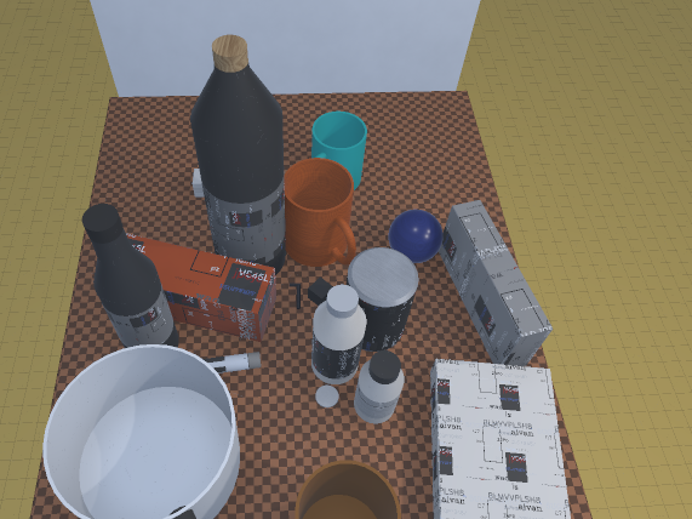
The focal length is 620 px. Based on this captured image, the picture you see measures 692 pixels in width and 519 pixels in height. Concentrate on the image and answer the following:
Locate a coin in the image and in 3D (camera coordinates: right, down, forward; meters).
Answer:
(326, 395), at (-0.022, 0.150, 0.674)

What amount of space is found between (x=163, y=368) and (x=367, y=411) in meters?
0.217

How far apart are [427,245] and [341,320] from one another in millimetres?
195

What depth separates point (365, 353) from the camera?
709 millimetres

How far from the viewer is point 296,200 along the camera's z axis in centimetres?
77.4

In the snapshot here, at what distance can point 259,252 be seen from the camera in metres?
0.701

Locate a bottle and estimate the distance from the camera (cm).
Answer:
(127, 283), 55.6 cm

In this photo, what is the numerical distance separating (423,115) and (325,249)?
1.047ft

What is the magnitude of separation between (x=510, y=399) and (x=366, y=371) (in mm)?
164

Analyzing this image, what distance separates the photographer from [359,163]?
0.810 metres

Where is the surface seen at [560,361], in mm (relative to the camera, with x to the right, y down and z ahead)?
(579, 278, 1698)

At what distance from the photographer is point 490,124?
221.6cm

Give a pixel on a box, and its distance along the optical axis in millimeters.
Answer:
(492, 286), 672 millimeters

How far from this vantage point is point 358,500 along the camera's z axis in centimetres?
61.3

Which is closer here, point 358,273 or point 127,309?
point 127,309

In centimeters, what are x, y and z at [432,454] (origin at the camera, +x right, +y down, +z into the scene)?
(9.0, 20.4, 64.9)

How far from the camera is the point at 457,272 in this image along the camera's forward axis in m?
0.754

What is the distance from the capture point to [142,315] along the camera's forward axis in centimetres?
59.4
